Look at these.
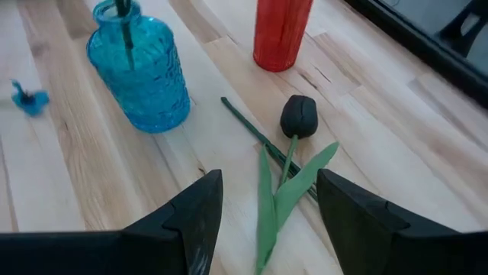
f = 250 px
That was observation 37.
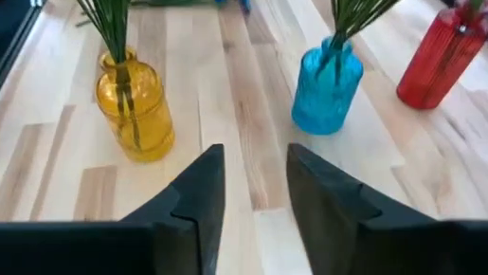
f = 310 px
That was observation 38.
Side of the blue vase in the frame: right.
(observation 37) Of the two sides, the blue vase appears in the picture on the left.
